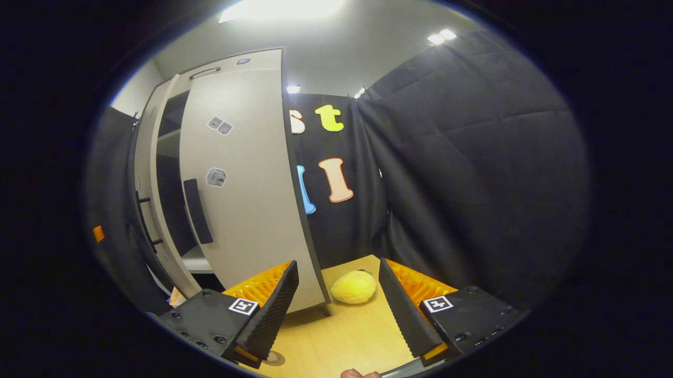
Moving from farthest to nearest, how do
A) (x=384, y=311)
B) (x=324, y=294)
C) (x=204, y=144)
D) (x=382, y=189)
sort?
(x=382, y=189) → (x=384, y=311) → (x=324, y=294) → (x=204, y=144)

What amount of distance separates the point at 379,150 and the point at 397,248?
2.604 feet

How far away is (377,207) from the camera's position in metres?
1.136

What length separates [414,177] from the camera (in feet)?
2.979

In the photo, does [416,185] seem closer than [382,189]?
Yes

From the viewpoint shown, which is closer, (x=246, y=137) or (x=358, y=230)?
(x=246, y=137)

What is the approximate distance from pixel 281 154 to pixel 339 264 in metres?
0.900

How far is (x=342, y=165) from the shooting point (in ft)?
3.609

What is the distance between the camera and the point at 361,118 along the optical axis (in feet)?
3.934

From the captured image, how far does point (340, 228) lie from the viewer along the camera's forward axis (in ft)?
3.374

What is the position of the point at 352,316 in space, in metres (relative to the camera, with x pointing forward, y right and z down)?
(0.480, 0.059, 0.548)

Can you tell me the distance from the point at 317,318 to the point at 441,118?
1.142 metres

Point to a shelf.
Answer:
[191, 260]

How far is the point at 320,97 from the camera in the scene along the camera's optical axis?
110.9 cm

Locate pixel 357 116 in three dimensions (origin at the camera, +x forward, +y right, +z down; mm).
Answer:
(1208, 160, -692)

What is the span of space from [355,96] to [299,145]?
83.6cm

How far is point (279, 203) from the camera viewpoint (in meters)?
0.335

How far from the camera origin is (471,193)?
0.573 metres
